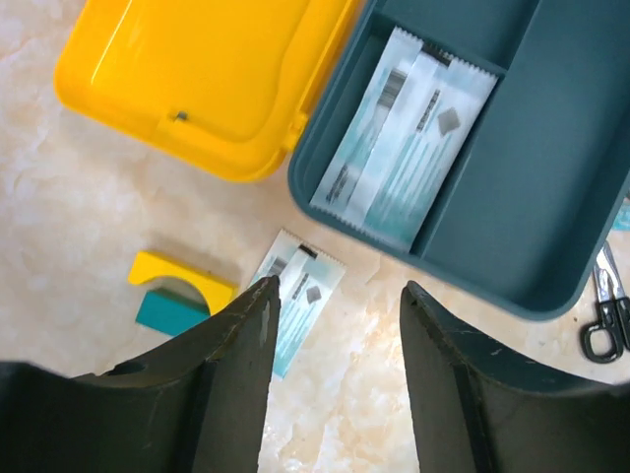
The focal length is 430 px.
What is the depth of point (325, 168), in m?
0.227
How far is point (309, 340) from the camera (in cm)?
33.3
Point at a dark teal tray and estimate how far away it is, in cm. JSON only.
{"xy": [551, 148], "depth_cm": 23.1}
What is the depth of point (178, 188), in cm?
33.4
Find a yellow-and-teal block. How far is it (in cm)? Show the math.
Location: (169, 313)
Endpoints: (162, 332), (189, 265)
Span in pixels = sqrt((189 - 162)^2 + (332 - 265)^2) = 72 px
Physical span ≈ 5.2 cm
Distance from the camera = focal length * physical span / span in pixels = 430 * 5.2 / 72 = 31.1 cm
